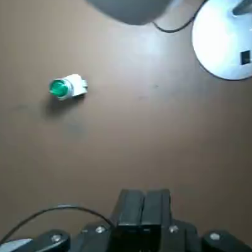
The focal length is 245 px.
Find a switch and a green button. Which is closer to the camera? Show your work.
Switch: at (246, 57), depth ≈ 38.1 cm
Green button: at (61, 88), depth ≈ 32.8 cm
Comparison: 32.8 < 38.1
Closer: green button
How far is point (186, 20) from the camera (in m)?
0.389
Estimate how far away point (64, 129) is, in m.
0.419
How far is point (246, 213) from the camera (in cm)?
45.5
